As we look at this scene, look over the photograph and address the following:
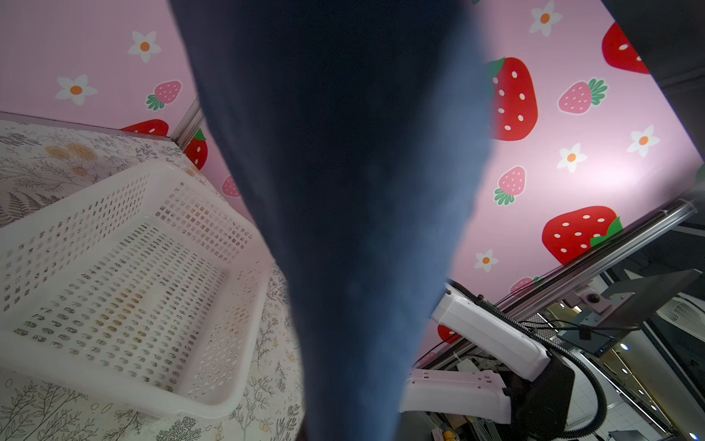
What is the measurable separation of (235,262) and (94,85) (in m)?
0.423

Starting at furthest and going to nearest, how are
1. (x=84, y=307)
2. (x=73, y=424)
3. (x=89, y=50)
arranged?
(x=89, y=50)
(x=84, y=307)
(x=73, y=424)

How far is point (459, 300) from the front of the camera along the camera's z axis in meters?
0.404

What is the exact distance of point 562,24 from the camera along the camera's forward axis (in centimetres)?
54.1

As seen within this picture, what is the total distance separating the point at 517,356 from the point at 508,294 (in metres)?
0.371

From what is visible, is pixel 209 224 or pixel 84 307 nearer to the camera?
pixel 84 307

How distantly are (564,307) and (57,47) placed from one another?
120.2cm

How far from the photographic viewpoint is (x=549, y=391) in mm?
376

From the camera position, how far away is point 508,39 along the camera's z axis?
0.564 m

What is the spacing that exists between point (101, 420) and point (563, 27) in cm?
100.2

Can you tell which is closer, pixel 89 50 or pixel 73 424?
pixel 73 424

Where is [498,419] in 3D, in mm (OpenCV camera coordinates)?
(262, 294, 412)

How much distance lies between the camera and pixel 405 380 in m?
0.092

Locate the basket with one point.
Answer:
(114, 390)

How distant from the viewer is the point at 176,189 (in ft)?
1.534

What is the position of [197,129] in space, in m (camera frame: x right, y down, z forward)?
(-0.439, -0.289, 0.747)

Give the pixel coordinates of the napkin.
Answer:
(343,191)

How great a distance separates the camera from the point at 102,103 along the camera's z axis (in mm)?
520

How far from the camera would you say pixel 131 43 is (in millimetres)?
482
